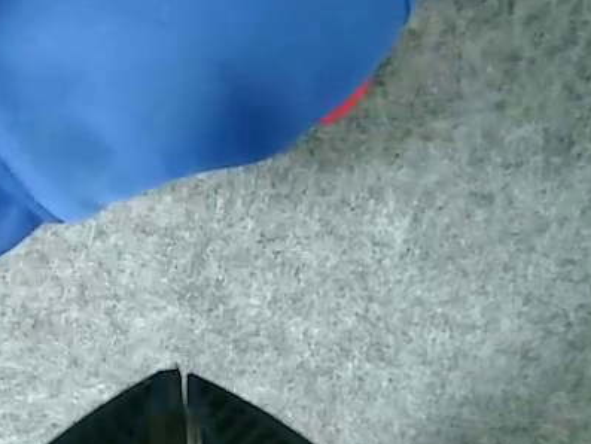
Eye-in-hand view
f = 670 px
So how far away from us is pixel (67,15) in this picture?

10.0 centimetres

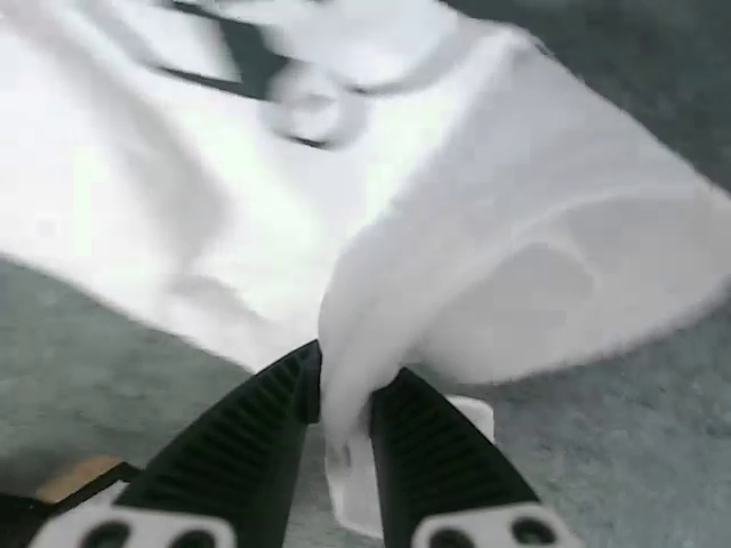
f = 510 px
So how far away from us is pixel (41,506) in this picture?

27.4 centimetres

